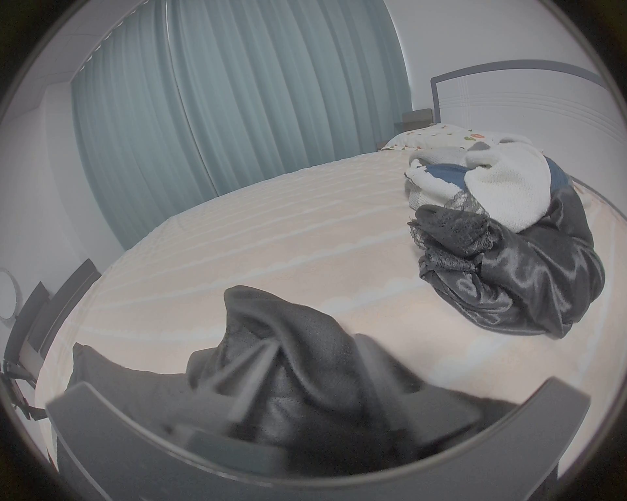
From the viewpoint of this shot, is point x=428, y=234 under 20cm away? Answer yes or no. Yes.
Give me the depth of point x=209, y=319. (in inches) About 6.0in.
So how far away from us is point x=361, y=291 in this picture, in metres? About 0.140m.
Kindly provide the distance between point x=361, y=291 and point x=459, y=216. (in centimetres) About 9.8cm.
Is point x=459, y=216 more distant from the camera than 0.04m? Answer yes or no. Yes.
